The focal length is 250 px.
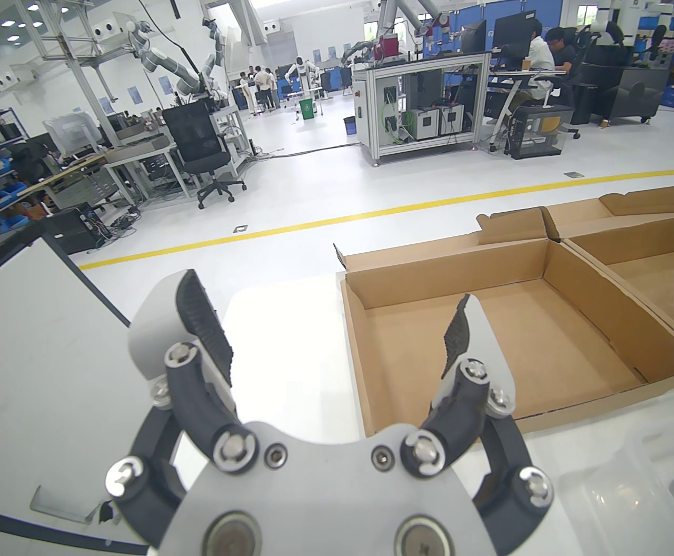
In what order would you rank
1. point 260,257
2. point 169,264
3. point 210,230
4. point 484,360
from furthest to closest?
point 210,230
point 169,264
point 260,257
point 484,360

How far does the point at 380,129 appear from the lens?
2.783m

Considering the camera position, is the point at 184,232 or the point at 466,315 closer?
the point at 466,315

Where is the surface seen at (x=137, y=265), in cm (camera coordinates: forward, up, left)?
(212.9, 14.4, 166.9)

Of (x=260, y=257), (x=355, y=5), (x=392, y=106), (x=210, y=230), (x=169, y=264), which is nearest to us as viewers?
(x=260, y=257)

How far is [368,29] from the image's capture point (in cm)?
446.1

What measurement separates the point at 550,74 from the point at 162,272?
4.075 m

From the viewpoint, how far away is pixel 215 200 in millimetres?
2966

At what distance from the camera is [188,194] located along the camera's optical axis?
3137 mm

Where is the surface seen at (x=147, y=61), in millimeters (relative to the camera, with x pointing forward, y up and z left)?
(2409, 2293, 1891)

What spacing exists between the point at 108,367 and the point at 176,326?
0.543 m

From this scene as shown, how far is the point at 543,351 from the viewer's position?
29.6cm

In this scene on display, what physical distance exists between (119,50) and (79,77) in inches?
33.71

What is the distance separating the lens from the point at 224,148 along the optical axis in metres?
2.981

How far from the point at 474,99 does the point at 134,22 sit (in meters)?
3.813

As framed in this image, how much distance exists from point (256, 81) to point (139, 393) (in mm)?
6770

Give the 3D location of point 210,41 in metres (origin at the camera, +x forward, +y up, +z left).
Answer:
(3.453, 3.534, 1.742)

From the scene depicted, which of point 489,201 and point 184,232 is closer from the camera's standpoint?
point 489,201

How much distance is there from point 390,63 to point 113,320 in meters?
3.231

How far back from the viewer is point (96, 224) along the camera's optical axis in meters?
2.612

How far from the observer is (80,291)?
438 millimetres

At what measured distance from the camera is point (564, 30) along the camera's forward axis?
248.6cm

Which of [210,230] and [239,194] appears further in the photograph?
[239,194]
